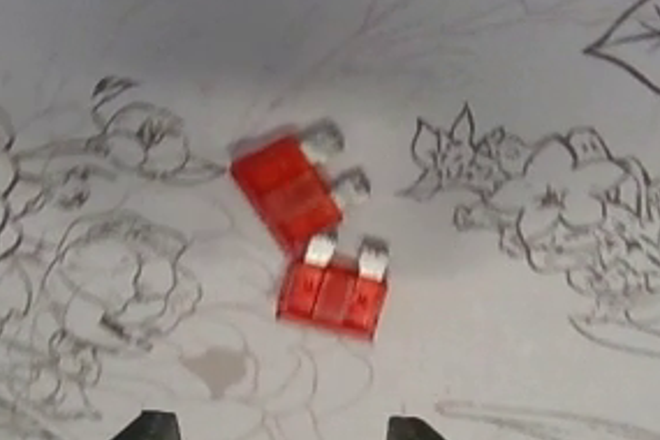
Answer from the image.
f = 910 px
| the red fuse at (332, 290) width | 1.8cm. |
